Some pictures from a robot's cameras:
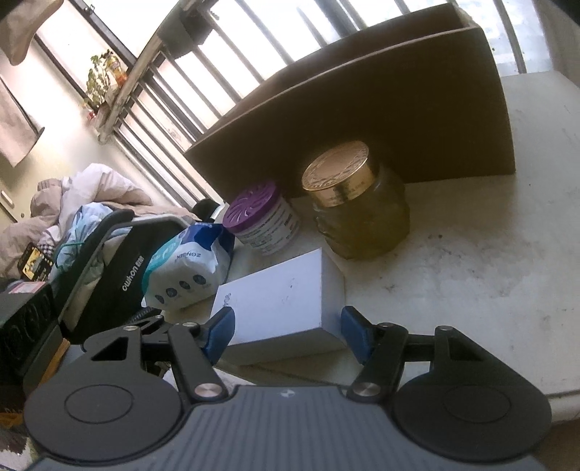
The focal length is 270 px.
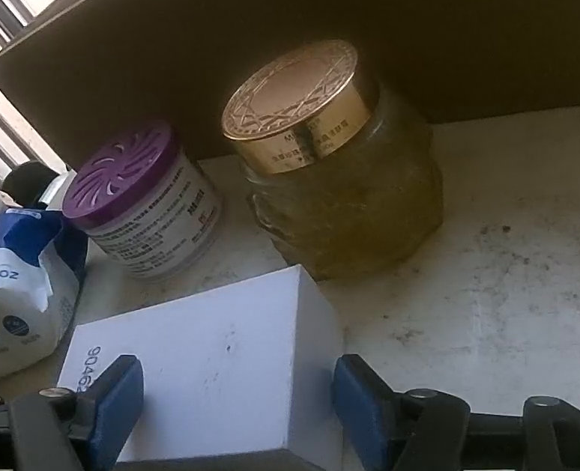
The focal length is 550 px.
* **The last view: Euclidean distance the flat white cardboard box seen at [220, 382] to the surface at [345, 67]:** 10.4 centimetres.
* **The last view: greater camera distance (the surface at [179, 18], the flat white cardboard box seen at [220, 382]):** The surface at [179, 18].
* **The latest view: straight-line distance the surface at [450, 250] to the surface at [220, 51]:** 14.0 centimetres.
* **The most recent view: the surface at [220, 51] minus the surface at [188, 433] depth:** 12.6 centimetres.
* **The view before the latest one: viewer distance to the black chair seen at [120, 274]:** 50.3 centimetres.
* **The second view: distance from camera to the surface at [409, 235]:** 19.1 centimetres.
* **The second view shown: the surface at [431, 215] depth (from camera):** 19.4 centimetres.
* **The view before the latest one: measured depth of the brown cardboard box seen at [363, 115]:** 18.6 centimetres.
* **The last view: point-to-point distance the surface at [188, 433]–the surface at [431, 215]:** 11.5 centimetres.
